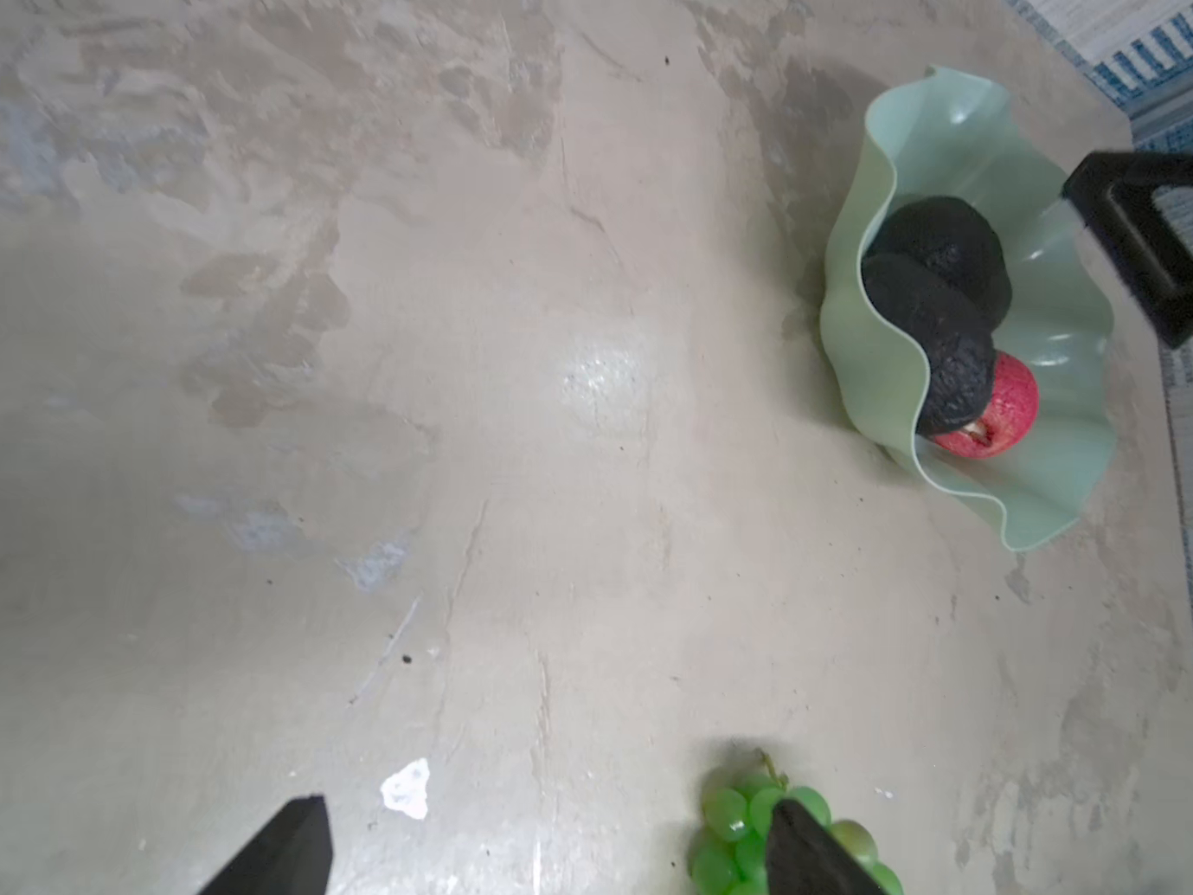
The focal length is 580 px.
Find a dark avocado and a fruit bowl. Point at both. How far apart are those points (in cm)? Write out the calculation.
Dark avocado: at (935, 315), depth ≈ 27.8 cm
Fruit bowl: at (941, 135), depth ≈ 30.3 cm
Gap in the image plane ≈ 9.7 cm
Depth gap = 30.3 - 27.8 = 2.5 cm
Total distance = sqrt(gap in the image plane^2 + depth gap^2) = sqrt(9.7^2 + 2.5^2) = 10.0 cm
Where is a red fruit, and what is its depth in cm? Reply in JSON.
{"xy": [999, 427], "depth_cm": 31.5}
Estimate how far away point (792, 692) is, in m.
0.279
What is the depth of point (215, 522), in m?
0.176
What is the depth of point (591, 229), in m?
0.255
